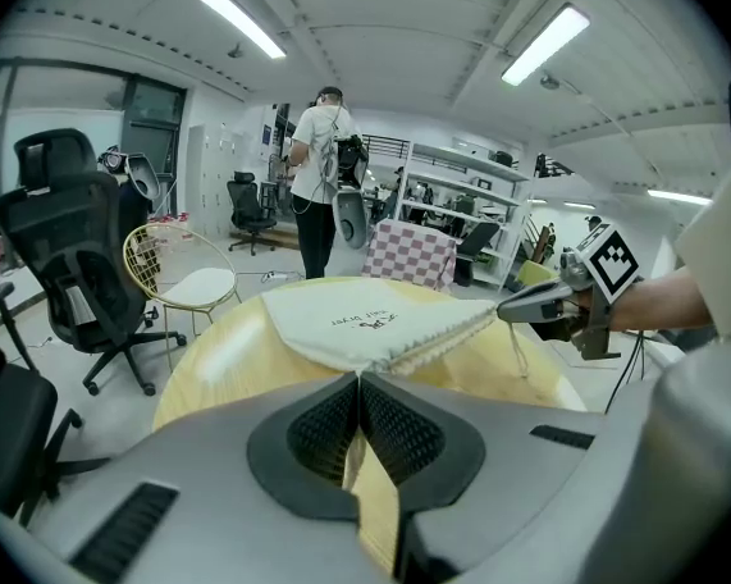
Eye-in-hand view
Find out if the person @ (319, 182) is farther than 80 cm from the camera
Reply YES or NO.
YES
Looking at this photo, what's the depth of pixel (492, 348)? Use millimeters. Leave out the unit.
322
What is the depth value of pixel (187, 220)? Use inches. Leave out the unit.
82.6
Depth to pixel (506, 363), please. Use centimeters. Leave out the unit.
29.2
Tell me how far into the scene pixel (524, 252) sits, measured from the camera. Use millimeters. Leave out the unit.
5504
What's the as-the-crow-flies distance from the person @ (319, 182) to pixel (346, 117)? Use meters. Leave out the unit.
0.527
